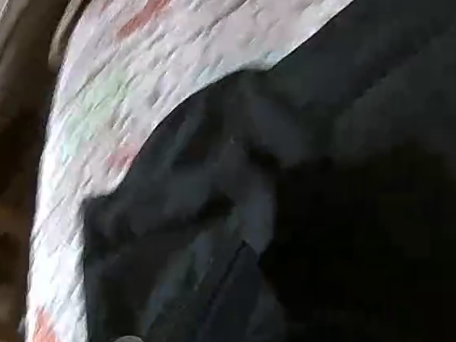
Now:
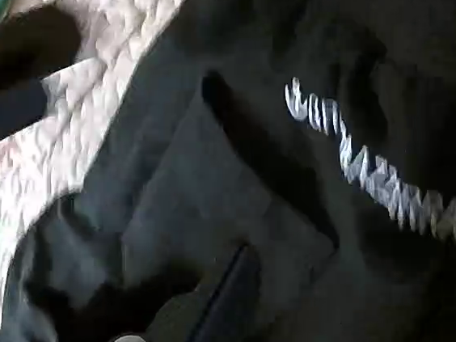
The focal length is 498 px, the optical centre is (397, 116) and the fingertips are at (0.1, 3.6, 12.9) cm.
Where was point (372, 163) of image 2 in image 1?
out of view
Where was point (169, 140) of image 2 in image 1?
[423, 44]
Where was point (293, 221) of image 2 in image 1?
out of view
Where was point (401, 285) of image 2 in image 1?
out of view
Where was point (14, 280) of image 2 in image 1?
[165, 139]
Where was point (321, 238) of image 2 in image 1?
out of view
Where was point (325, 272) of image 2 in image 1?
out of view
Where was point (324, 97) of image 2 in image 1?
out of view
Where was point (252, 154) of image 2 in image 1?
out of view
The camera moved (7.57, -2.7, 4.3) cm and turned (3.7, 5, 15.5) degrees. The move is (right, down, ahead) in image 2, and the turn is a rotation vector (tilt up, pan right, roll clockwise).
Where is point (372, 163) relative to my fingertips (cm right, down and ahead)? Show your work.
Same point in image 1: out of view, so can't triangulate
Depth ~ 11.3 cm
Right of the camera = (x - centre x) * depth / focal length = (372 - 397) * 11.3 / 498 = -0.6 cm
Down from the camera = (y - centre y) * depth / focal length = (163 - 116) * 11.3 / 498 = 1.1 cm
From the fingertips = (right, down, depth) - fingertips = (-0.6, 1.1, 11.3) - (0.1, 3.6, 12.9) = (-0.7, -2.5, -1.6) cm
If I closed now, would that point be between the fingertips? no
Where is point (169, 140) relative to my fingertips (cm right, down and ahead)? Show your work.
Same point in image 1: (423, 44)
Lens distortion: too large to triangulate
Depth ~ 17.1 cm
Right of the camera ~ -8.5 cm
Down from the camera ~ 0.9 cm
From the fingertips = (right, down, depth) - fingertips = (-8.5, 0.9, 17.1) - (0.1, 3.6, 12.9) = (-8.6, -2.7, 4.2) cm
If I closed now, would that point be between the fingertips? no
